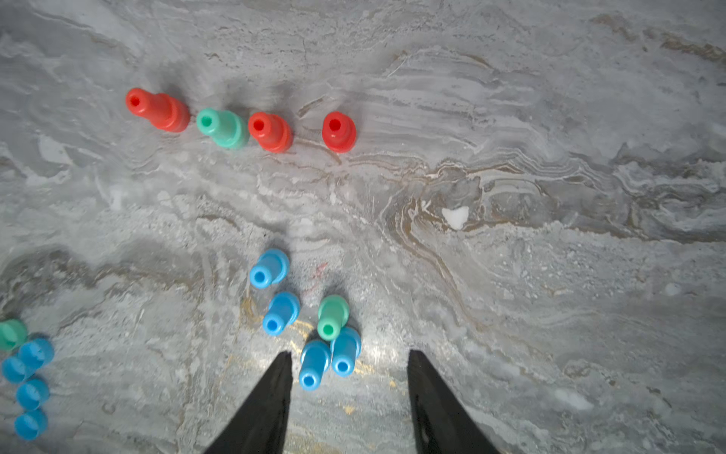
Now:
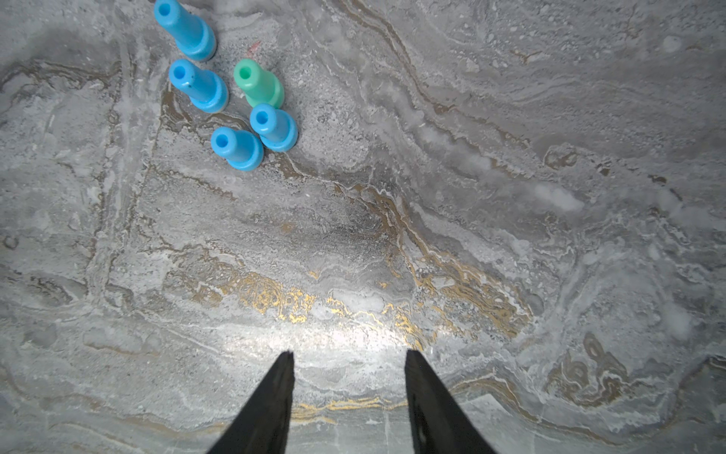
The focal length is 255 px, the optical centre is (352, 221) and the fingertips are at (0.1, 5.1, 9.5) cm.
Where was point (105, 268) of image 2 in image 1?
[192, 433]
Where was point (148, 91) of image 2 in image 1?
[228, 296]
